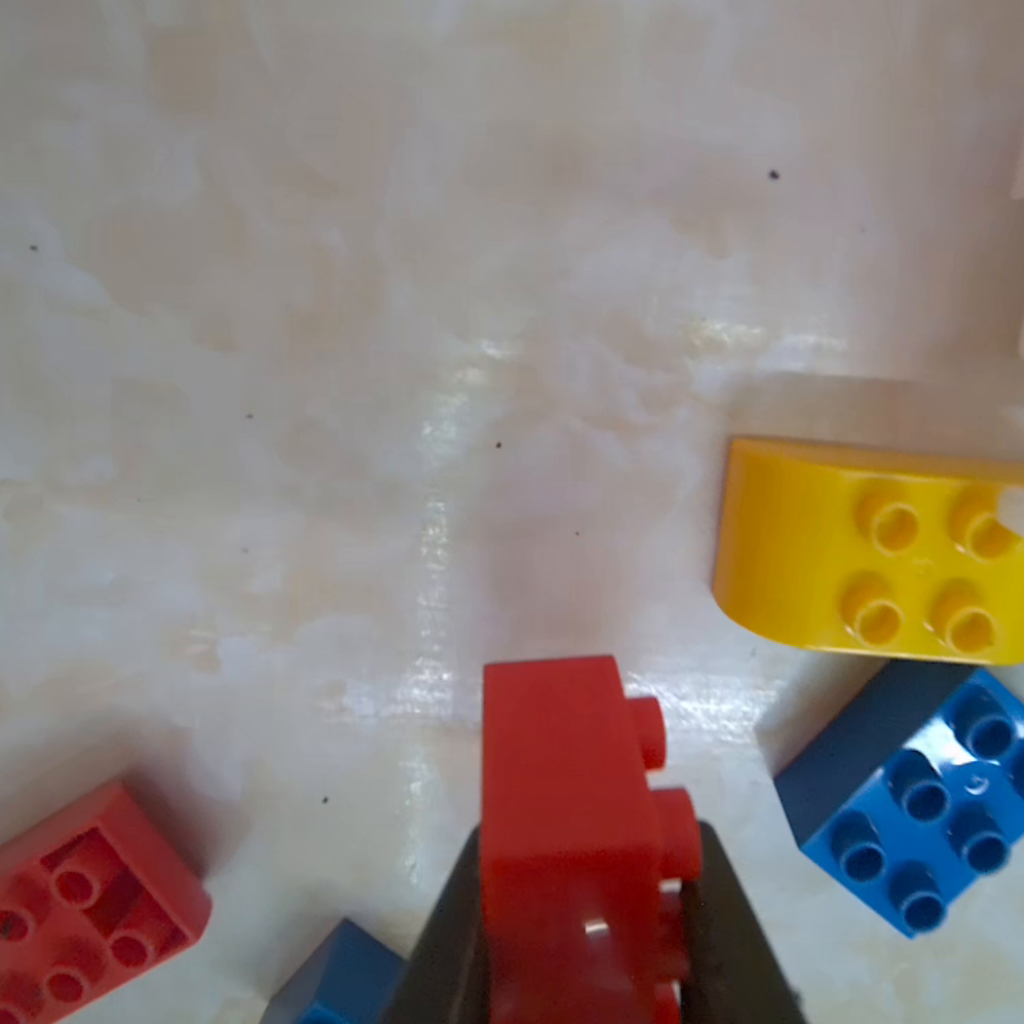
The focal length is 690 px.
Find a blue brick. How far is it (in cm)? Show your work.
Location: (934, 770)
Edge pixels: (835, 878), (1013, 696)
Size in the image = √((1013 − 835)² + (878 − 696)²) = 255 px
Real size ≈ 4.6 cm
Distance = focal length × real size ÷ size in the image = 690 × 4.6 ÷ 255 = 12.4 cm
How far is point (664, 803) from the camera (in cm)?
8.0
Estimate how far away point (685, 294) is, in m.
0.13
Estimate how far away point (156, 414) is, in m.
0.13
